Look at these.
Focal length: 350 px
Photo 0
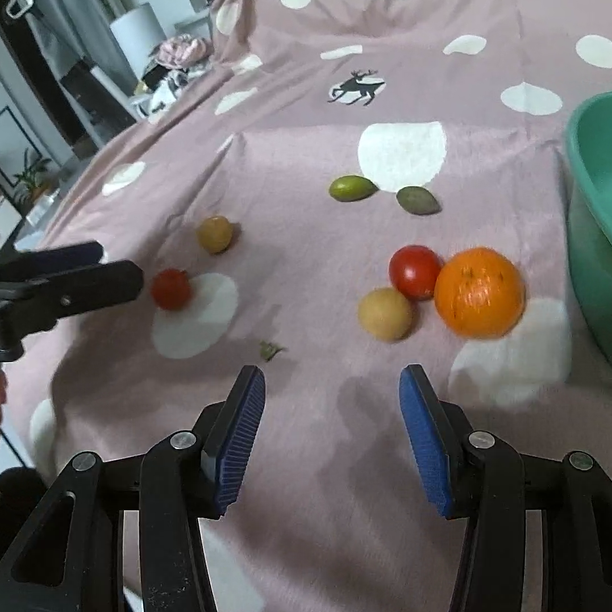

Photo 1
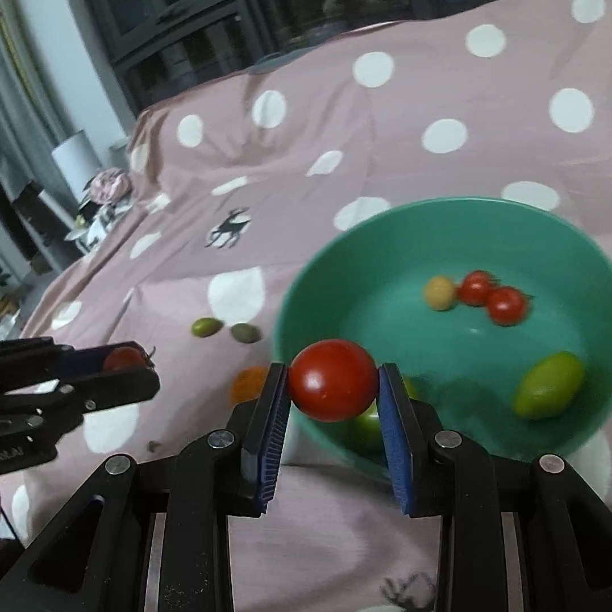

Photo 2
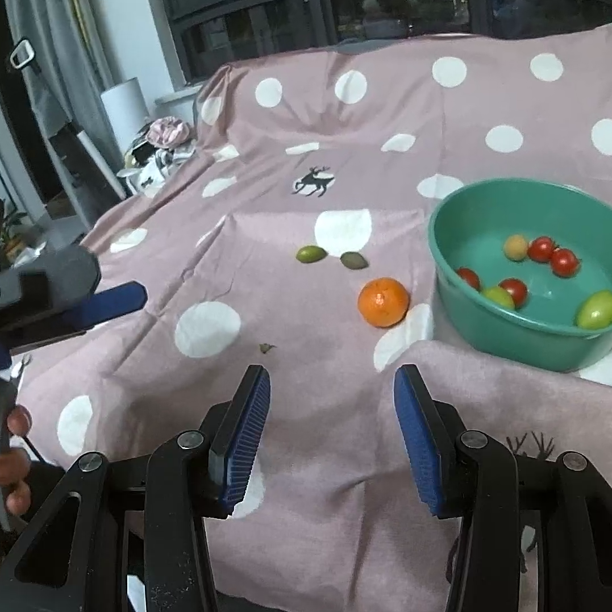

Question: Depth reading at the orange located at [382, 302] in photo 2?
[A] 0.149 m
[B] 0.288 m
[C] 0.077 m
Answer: [B]

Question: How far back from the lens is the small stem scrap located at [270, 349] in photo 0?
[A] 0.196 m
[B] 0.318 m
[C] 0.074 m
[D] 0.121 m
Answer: [A]

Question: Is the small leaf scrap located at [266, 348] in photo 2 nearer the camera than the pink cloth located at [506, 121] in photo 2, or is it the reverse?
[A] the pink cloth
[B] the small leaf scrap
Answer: [B]

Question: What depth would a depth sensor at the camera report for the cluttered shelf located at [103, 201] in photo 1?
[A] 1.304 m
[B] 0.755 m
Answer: [B]

